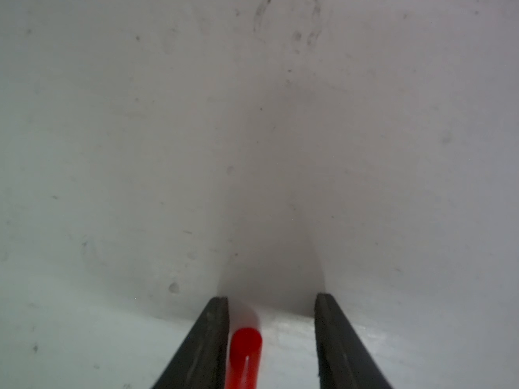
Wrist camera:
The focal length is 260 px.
Query: Which way must you shift to be aligned with the sleeve located at (245, 353): left or right?
A) right
B) left
Result: B
Query: So how far away from us is the sleeve located at (245, 353) in this picture?
A) 3.9 centimetres
B) 6.1 centimetres
C) 9.4 centimetres
Result: C
Query: wrist camera vertical offset from the tool axis to the sleeve located at (245, 353)
Result: 1.3 centimetres down
